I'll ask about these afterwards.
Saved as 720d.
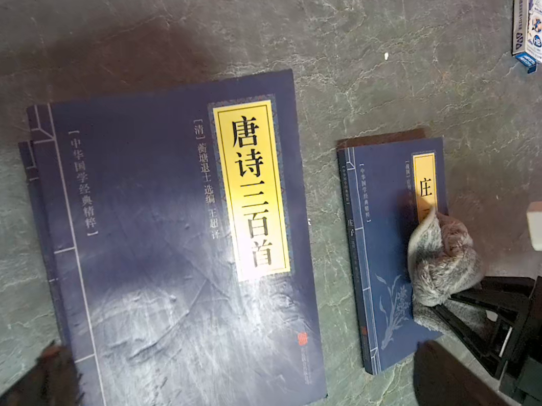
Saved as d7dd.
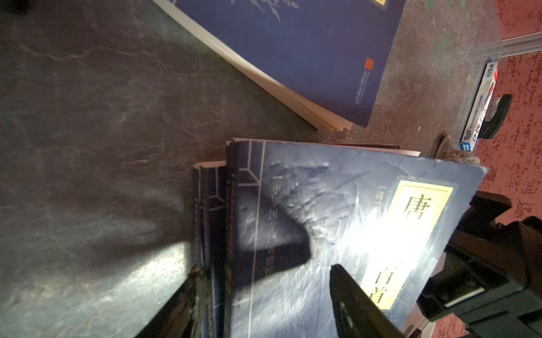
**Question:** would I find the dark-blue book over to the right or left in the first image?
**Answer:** left

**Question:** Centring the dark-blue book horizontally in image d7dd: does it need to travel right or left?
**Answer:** left

